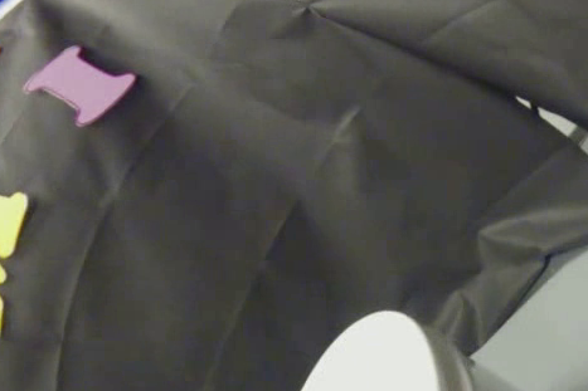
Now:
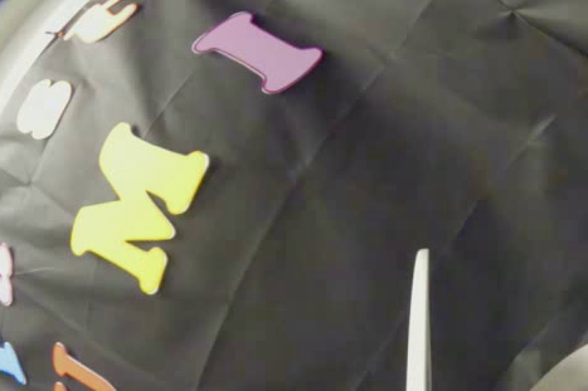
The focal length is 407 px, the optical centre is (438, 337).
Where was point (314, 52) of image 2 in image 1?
[127, 78]
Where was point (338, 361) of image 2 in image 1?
[173, 390]
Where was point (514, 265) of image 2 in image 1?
[332, 271]
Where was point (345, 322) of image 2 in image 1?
[171, 349]
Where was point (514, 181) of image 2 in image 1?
[321, 183]
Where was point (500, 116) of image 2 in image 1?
[302, 116]
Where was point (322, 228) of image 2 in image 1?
[136, 255]
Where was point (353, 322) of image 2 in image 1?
[178, 348]
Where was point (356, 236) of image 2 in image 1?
[168, 260]
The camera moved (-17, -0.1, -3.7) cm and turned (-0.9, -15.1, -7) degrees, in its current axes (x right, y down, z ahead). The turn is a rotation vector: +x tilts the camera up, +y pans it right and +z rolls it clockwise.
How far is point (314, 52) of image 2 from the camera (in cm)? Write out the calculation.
Match in image 1: (127, 78)
Lens distortion: too large to triangulate
Depth ≈ 64.5 cm
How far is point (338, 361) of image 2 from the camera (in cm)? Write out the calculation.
Match in image 1: (173, 390)
Lens distortion: too large to triangulate
Depth ≈ 104.2 cm
